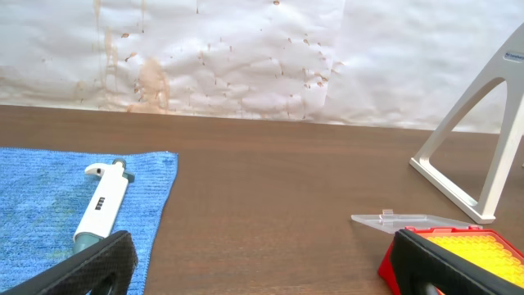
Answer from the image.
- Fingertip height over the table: 172 millimetres
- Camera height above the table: 250 millimetres
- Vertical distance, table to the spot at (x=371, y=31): 215 millimetres
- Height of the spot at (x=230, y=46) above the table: 155 millimetres
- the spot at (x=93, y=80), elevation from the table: 61 millimetres
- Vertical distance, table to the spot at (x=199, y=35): 169 millimetres
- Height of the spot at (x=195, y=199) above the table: 0 millimetres
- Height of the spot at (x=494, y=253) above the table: 56 millimetres
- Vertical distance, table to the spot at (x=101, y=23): 173 millimetres
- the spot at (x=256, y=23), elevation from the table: 204 millimetres
